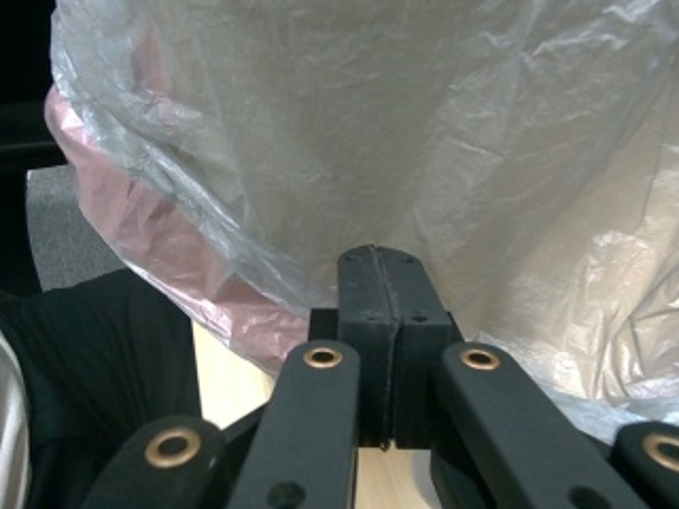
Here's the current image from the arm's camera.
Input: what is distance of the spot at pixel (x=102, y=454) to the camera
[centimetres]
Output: 34.4
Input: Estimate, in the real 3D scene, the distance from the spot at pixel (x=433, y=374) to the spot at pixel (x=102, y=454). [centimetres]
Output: 35.4
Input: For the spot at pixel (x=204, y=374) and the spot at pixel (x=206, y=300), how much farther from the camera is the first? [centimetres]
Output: 17.0
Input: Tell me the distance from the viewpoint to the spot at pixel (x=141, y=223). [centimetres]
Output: 14.7
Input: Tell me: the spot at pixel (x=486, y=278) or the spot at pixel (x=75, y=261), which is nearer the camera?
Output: spot at pixel (x=486, y=278)
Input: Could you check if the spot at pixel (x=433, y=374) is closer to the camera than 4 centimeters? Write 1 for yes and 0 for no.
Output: 0
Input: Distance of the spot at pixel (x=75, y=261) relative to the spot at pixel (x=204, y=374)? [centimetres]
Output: 104.4
